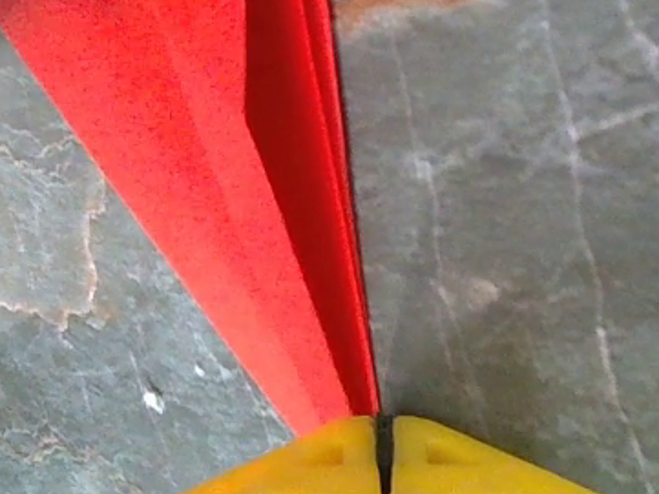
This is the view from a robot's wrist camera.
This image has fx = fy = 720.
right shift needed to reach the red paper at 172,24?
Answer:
No
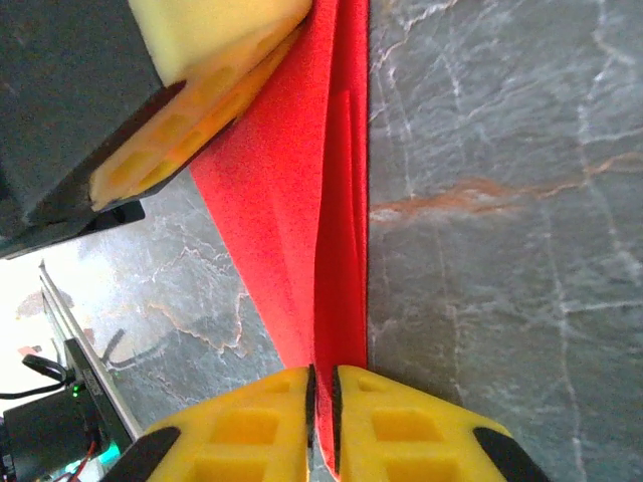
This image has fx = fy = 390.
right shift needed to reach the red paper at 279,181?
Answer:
No
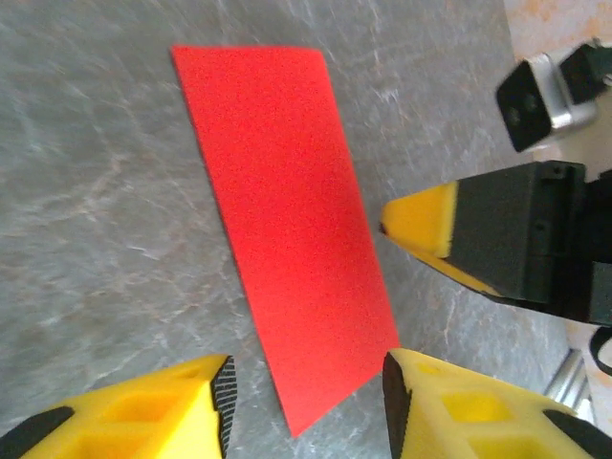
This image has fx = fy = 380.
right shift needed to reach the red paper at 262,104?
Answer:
No
